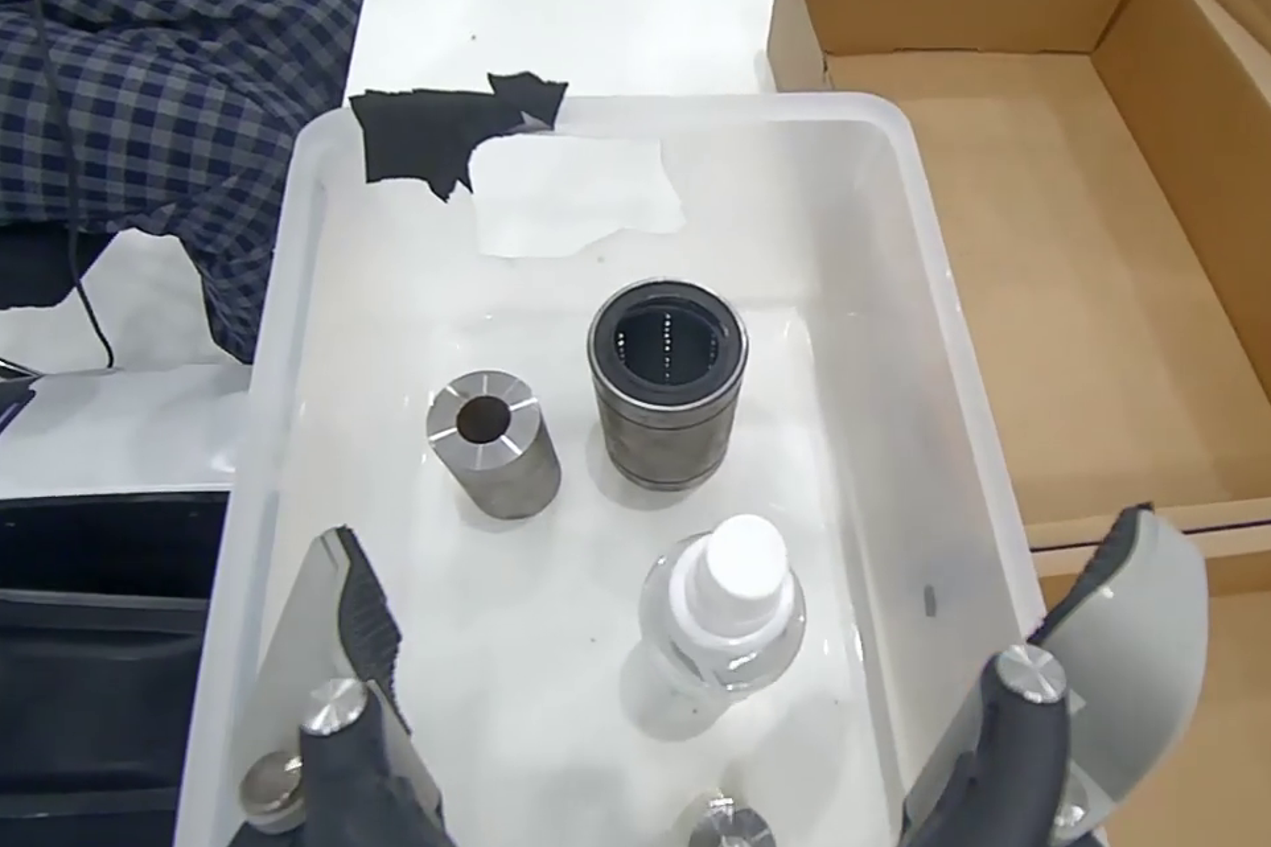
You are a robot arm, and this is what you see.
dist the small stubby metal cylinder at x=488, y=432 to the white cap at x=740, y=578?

Roughly 144 millimetres.

